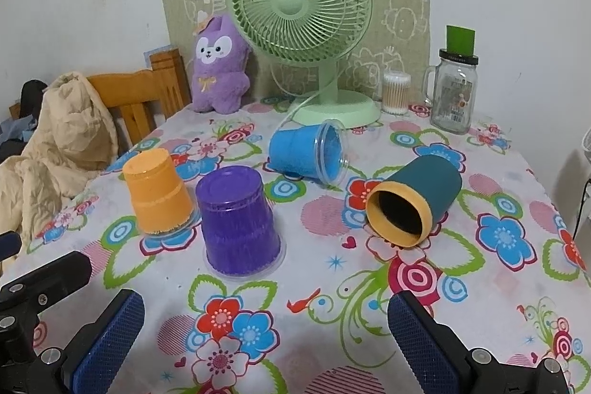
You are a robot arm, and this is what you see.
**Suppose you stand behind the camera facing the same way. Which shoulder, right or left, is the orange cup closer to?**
Left

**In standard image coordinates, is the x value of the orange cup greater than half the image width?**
No

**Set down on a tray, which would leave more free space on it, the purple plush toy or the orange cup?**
The orange cup

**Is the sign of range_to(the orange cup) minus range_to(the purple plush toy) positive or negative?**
Negative

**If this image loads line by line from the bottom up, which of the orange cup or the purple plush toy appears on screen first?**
The orange cup

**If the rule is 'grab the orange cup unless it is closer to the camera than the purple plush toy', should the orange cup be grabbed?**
No

